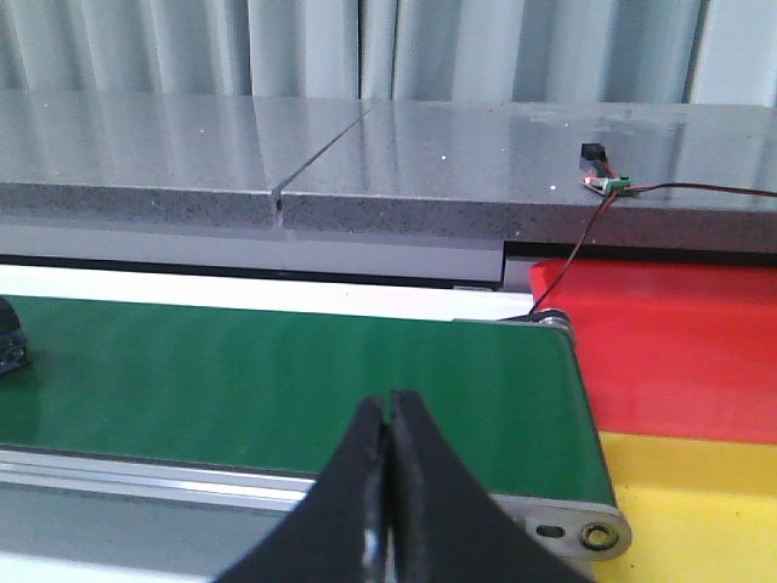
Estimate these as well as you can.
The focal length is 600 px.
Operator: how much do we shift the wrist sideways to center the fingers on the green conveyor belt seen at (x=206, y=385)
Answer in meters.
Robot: 0.103 meters to the left
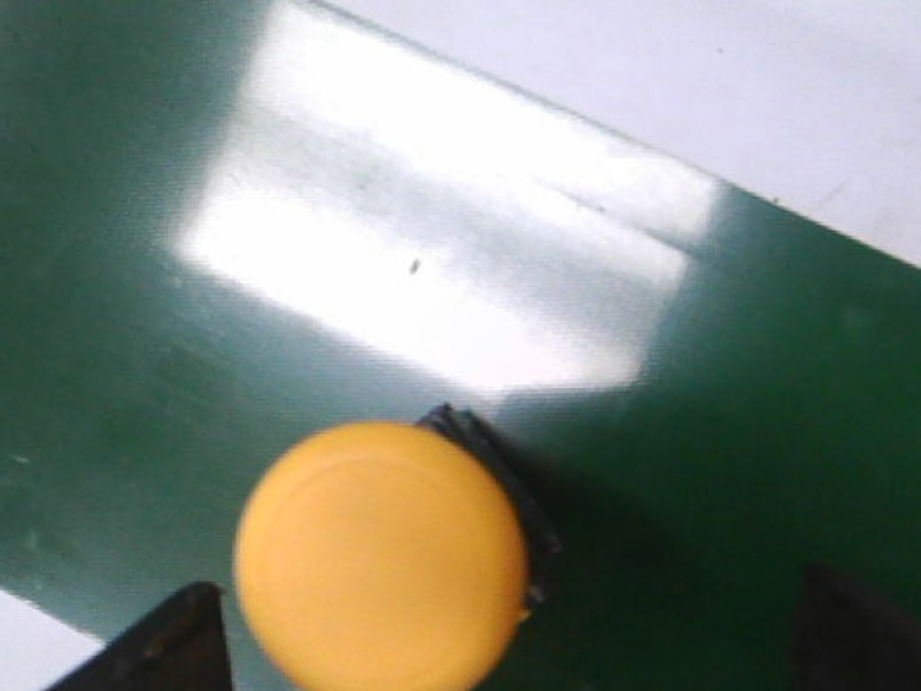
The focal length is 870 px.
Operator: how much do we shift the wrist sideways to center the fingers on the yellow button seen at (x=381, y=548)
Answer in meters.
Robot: 0.019 meters to the left
